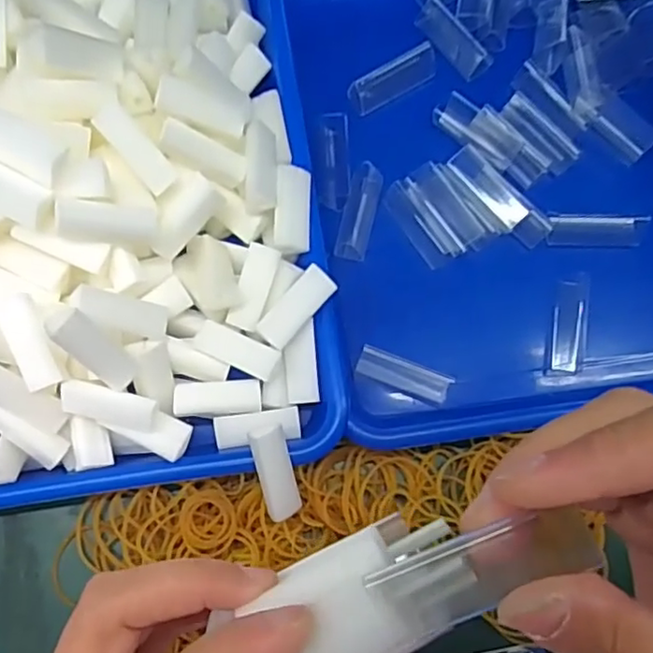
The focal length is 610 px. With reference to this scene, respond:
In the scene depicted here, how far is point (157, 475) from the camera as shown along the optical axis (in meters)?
0.313

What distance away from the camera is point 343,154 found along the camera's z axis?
1.259 feet

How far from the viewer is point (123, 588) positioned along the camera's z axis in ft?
0.510

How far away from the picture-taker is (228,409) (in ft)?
1.050

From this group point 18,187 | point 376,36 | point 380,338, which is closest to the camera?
point 18,187

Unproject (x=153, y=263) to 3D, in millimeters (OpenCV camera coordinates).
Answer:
(-94, -32, 330)

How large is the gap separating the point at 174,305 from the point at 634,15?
33.8 centimetres

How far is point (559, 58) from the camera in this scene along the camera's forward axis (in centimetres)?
40.6

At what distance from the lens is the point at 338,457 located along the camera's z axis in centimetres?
33.5

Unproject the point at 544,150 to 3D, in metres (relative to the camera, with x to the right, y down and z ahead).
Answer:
(0.130, -0.103, 0.399)

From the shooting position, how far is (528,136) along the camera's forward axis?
40.1 cm

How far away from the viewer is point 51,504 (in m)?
0.308

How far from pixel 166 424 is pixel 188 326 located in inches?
2.34

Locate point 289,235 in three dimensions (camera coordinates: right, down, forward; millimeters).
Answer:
(-21, -46, 334)

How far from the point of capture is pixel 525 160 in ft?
1.306

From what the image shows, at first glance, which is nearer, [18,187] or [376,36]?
[18,187]

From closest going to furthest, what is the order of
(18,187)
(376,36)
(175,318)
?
(18,187) → (175,318) → (376,36)

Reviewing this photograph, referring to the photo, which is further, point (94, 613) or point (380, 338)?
point (380, 338)

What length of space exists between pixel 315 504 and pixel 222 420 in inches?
2.64

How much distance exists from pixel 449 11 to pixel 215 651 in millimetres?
405

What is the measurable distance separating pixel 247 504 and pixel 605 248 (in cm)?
26.1

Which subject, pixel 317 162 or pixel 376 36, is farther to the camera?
pixel 376 36

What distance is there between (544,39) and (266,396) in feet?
0.916
